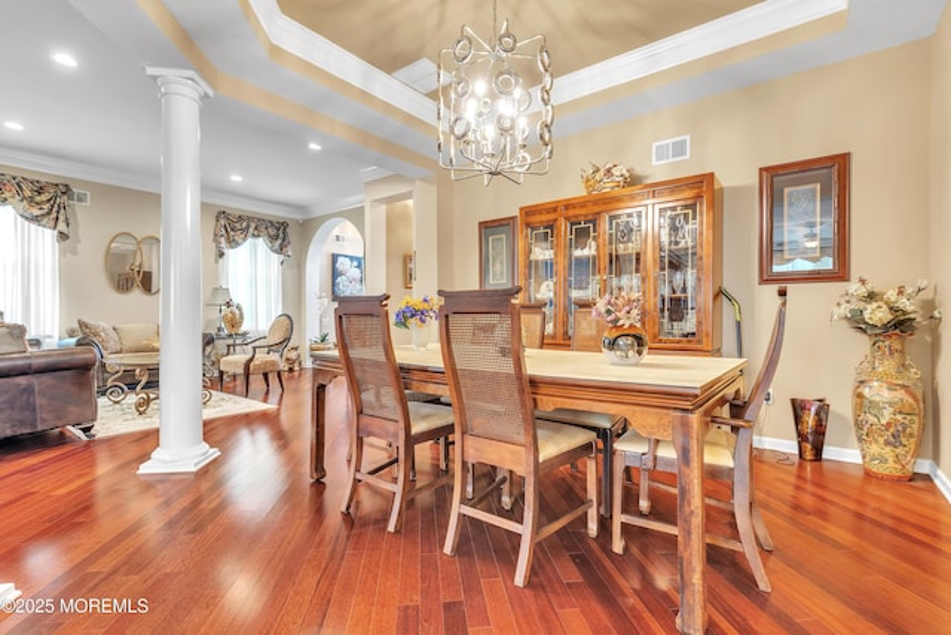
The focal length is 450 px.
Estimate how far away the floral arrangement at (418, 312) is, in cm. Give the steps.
Edges: (394, 313), (437, 313)
True size ≈ 25.1 cm
Size in pixels = 437 − 394 = 43 px
Distance = focal length × true size ÷ size in pixels = 450 × 25.1 ÷ 43 = 262.7 cm
